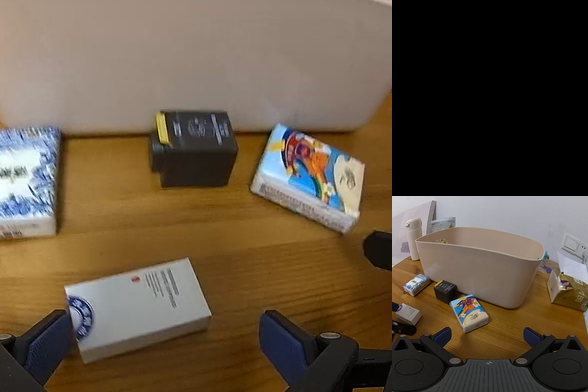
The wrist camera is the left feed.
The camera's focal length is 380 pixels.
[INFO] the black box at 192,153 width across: 5 cm
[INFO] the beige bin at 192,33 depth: 16 cm
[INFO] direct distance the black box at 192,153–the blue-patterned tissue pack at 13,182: 9 cm
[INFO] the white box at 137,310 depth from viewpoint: 16 cm
